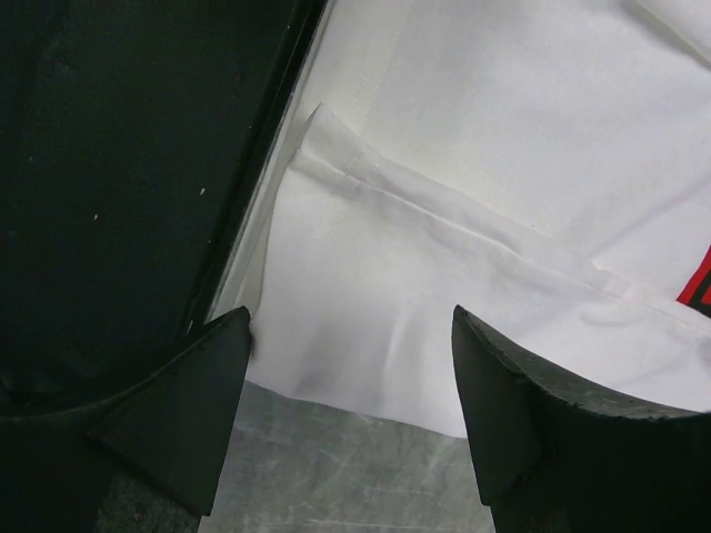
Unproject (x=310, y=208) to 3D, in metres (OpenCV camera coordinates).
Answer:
(-0.020, -0.021, 0.162)

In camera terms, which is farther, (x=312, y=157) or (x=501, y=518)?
(x=312, y=157)

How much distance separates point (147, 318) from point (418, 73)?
0.135 metres

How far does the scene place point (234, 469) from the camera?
193 millimetres

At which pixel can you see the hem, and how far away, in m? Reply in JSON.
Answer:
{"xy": [447, 213], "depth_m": 0.175}

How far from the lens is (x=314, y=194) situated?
161 mm

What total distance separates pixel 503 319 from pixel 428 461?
84 millimetres

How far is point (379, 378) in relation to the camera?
0.187m

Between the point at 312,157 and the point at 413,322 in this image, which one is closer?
the point at 312,157

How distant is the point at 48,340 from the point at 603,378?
24.9cm

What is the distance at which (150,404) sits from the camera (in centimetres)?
8.1

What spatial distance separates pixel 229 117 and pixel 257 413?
0.121m

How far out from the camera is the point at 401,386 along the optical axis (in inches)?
7.51

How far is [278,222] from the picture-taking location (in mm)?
161

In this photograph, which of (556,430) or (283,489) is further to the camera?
(283,489)

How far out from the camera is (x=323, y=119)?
15.0 cm

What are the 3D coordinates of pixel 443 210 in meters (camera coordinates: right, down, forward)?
(0.032, -0.021, 0.175)

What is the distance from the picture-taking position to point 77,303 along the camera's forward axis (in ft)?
0.501
